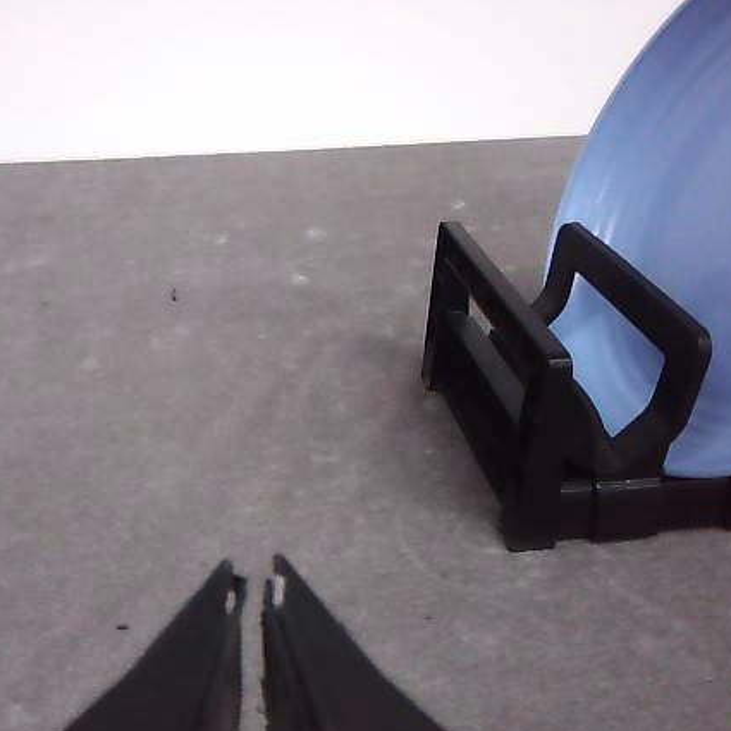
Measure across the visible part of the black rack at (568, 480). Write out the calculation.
Actual size ≈ 12.7 cm
Edges: (581, 228), (612, 539)
Size in the image = √((612 − 581)² + (539 − 228)²) = 313 px
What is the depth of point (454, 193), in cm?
58.7
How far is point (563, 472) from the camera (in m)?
0.281
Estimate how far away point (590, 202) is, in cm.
36.5
